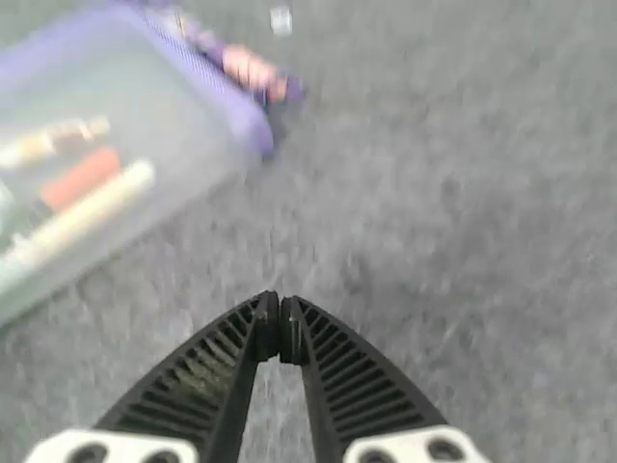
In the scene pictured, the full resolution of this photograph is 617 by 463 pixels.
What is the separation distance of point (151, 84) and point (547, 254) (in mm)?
241

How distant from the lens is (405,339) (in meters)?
0.204

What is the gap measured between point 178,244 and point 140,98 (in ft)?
0.319

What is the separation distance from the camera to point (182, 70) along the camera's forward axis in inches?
10.43

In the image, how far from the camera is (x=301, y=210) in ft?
0.750

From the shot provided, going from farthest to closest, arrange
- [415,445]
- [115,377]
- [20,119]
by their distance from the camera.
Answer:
[20,119] > [115,377] > [415,445]

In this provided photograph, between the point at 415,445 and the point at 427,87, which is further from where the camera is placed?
the point at 427,87

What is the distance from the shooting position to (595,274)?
0.728 ft

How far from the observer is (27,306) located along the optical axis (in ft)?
0.662

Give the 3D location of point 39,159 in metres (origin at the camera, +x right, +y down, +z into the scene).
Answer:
(-0.149, -0.039, 0.233)

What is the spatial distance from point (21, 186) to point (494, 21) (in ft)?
1.005

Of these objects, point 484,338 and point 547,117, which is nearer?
point 484,338

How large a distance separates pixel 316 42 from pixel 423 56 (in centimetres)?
6.9

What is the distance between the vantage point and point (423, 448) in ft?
0.241

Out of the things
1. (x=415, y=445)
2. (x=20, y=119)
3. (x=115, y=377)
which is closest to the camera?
(x=415, y=445)

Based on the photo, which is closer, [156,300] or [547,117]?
[156,300]

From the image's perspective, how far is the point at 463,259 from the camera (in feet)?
0.727

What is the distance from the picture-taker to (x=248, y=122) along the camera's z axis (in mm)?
250

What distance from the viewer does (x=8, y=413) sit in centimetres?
18.3

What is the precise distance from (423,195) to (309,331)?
14.5 cm

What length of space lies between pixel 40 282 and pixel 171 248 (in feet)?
0.200

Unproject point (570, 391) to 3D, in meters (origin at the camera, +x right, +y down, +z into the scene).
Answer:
(0.115, 0.073, 0.199)

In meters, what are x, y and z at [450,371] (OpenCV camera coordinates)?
(0.061, 0.064, 0.199)
